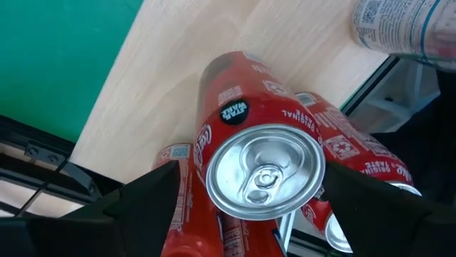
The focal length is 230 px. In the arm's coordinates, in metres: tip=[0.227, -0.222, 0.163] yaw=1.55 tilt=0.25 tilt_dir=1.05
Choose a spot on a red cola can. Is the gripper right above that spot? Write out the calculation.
Red cola can: pixel (263, 171)
Where the gripper would land: (251, 170)
Error right in the image ≈ 0.001 m
Error up in the image ≈ 0.010 m
Image right, in the arm's axes = (cos(yaw), sin(yaw)) = (cos(1.55), sin(1.55)) = (0.021, 1.000)
Image up, in the arm's axes = (-sin(yaw), cos(yaw)) = (-1.000, 0.021)
Move = error right · image right + error up · image up = 0.001 · (0.021, 1.000) + 0.010 · (-1.000, 0.021) = (-0.010, 0.001) m
New position = tip + move = (0.227, -0.222) + (-0.010, 0.001) = (0.217, -0.221) m
Length of the move = √((-0.010)² + 0.001²) = 0.010 m
Lined up (within 0.02 m)? 0.010 < 0.02, so yes
